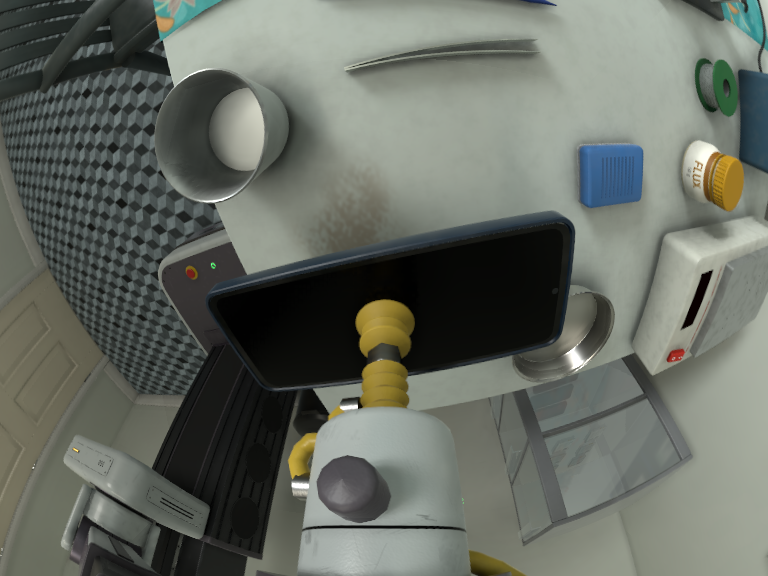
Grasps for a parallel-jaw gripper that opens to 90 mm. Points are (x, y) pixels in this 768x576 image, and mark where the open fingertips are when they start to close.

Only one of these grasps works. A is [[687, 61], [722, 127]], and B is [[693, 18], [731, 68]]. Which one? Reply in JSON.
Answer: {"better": "A", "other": "misses"}

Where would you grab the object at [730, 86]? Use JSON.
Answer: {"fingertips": [[705, 47], [714, 123]]}

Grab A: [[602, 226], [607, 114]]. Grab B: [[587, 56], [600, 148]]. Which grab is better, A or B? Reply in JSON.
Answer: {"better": "A", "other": "finger_hits_object"}

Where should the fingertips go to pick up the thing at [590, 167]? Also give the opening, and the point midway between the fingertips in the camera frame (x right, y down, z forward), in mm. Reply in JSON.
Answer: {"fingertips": [[606, 128], [606, 213]], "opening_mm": 67, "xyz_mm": [166, -86, 161]}

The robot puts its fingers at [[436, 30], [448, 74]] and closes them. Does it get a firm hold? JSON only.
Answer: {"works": true}

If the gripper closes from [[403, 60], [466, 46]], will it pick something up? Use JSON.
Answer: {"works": false, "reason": "too_narrow"}

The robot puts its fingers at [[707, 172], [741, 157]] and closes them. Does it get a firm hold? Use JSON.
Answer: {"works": false, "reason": "finger_hits_object"}

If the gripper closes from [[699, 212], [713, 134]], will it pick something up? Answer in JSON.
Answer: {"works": true}

